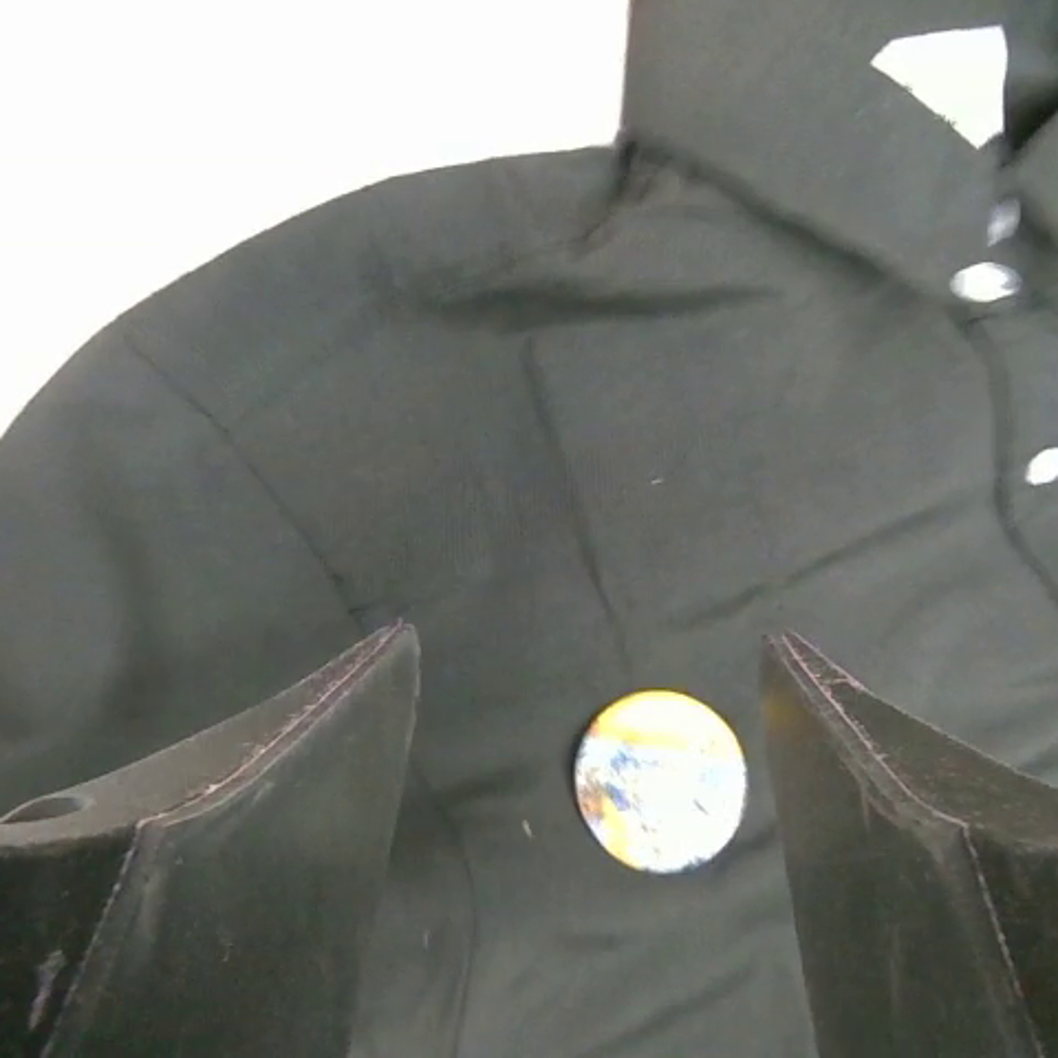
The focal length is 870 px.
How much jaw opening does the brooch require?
Probably around 4.7 centimetres.

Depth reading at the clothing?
21.1 centimetres or so.

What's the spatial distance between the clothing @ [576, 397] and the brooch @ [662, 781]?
Estimated: 10.2 centimetres.

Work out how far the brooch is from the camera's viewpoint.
It's about 22.6 centimetres away.

